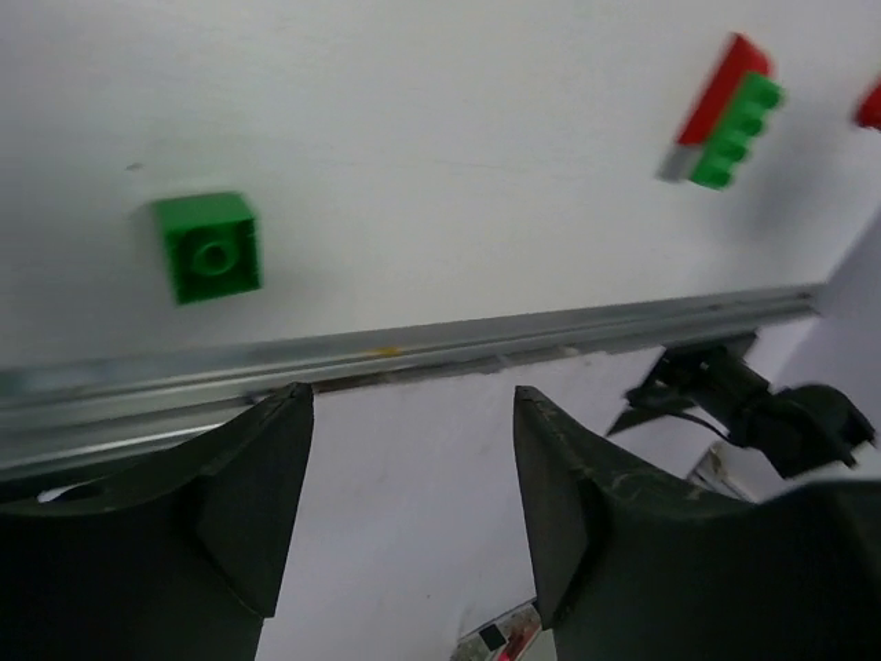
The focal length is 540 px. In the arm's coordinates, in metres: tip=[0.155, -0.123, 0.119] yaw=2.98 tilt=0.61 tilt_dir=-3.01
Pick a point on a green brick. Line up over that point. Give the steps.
Green brick: pixel (207, 230)
Going straight down, the gripper lands at: (269, 228)
Offset right in the image ≈ -0.026 m
Offset up in the image ≈ 0.015 m
Image right, in the arm's axes = (cos(yaw), sin(yaw)) = (cos(2.98), sin(2.98)) = (-0.987, 0.161)
Image up, in the arm's axes = (-sin(yaw), cos(yaw)) = (-0.161, -0.987)
Move = offset right · image right + offset up · image up = -0.026 · (-0.987, 0.161) + 0.015 · (-0.161, -0.987) = (0.023, -0.019) m
New position = tip + move = (0.155, -0.123) + (0.023, -0.019) = (0.178, -0.142) m
Length of the move = √(0.023² + (-0.019)²) = 0.030 m
Lined up before moving (within 0.02 m)? 0.030 ≥ 0.02, so no
